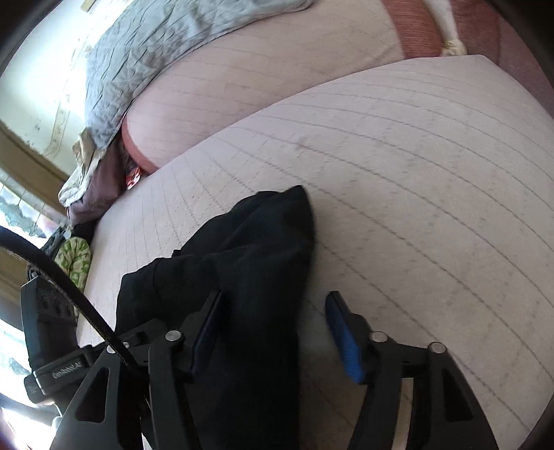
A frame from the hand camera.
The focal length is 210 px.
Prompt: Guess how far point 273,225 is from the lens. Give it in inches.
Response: Roughly 5.0 in

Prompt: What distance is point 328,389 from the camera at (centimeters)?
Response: Roughly 10.0 cm

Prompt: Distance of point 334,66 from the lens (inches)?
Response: Roughly 9.8 in

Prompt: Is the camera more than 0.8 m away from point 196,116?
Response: No

